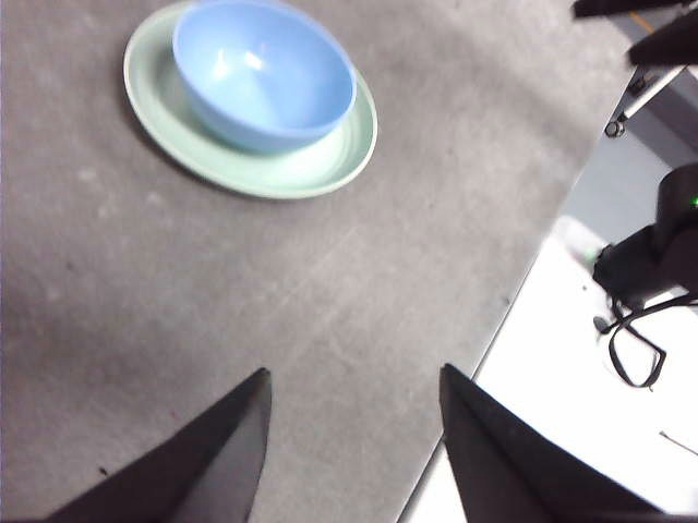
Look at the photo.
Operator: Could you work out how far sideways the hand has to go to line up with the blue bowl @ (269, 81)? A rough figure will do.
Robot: Left 3 in
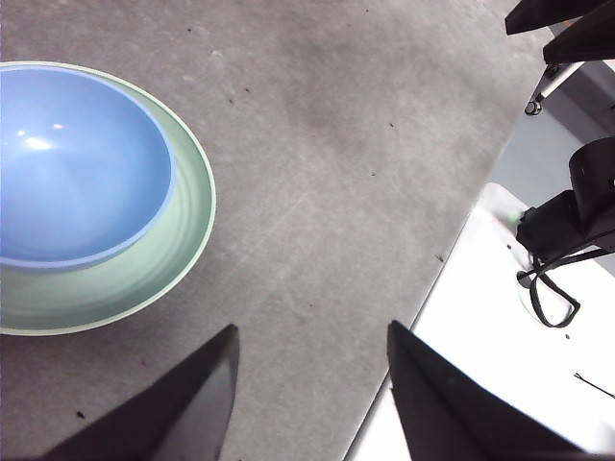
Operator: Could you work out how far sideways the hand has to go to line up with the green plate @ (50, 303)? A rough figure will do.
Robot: Left 6 in
